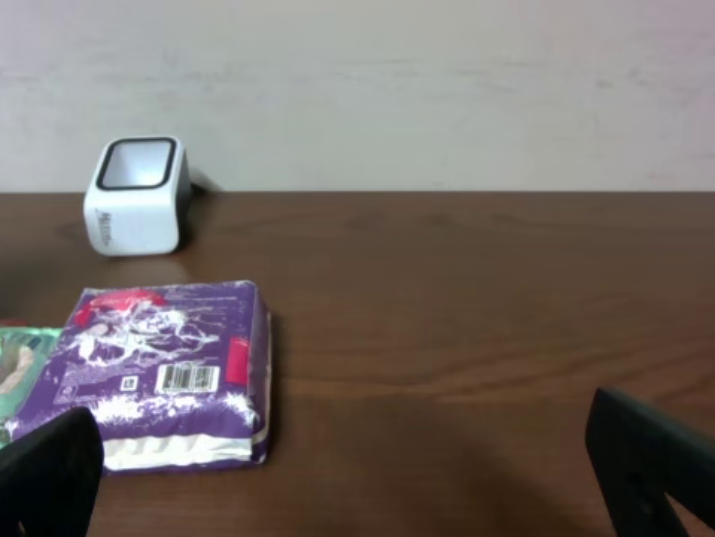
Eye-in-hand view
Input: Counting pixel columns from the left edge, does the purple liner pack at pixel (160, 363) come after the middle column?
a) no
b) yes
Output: a
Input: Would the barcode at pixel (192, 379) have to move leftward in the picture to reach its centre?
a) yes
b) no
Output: b
